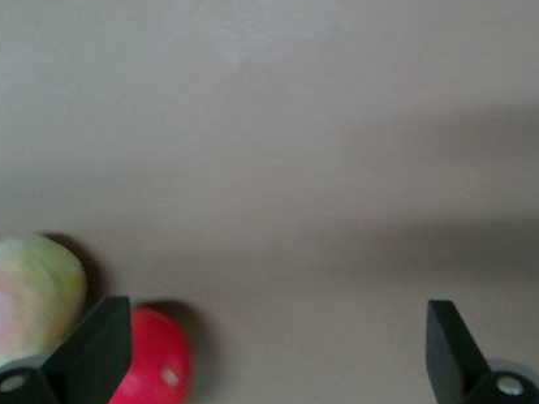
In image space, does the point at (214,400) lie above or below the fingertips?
below
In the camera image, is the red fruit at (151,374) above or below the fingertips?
below
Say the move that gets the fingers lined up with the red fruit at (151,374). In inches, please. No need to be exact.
3 to the left; 4 down
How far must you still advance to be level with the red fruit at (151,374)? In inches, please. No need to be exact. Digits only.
4
